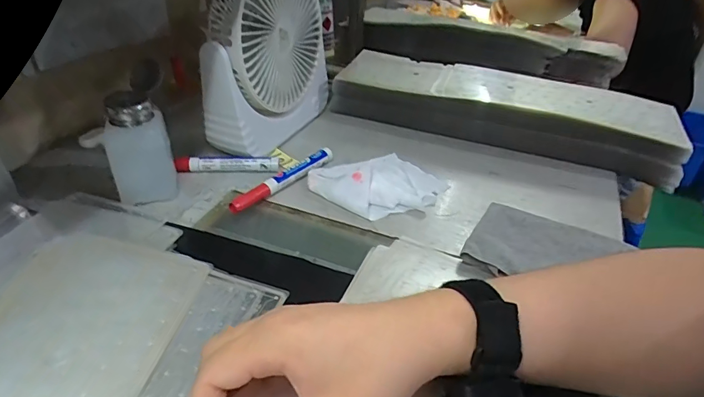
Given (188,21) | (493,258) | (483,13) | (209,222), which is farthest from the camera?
(483,13)

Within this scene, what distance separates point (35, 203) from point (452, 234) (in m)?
0.411

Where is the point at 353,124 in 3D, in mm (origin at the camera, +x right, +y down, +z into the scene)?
(3, -104, 612)

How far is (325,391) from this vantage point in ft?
0.712

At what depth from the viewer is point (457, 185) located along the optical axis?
1.622ft

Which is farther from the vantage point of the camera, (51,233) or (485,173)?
(485,173)

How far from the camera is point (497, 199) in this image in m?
0.471

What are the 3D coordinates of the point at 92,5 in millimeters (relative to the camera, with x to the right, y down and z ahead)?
(-338, -252, 571)

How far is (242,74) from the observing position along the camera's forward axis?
17.87 inches

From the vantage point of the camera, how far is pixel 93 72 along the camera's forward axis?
0.599m

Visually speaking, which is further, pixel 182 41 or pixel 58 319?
pixel 182 41

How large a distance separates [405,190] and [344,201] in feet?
0.227

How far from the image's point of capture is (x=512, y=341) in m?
0.238

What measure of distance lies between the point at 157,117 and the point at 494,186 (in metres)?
0.365

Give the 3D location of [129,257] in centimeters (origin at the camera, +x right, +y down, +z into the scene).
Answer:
(-18.0, 4.7, 35.3)

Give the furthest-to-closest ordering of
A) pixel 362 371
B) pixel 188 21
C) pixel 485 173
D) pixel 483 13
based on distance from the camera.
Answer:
pixel 483 13
pixel 188 21
pixel 485 173
pixel 362 371

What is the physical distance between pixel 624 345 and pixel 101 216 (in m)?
0.415

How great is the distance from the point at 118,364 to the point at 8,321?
8.2cm

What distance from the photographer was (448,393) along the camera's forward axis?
0.256 m

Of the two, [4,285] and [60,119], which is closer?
[4,285]

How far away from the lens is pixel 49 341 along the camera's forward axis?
0.286m

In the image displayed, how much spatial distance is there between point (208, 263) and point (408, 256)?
171mm

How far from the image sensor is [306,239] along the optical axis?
0.411 meters
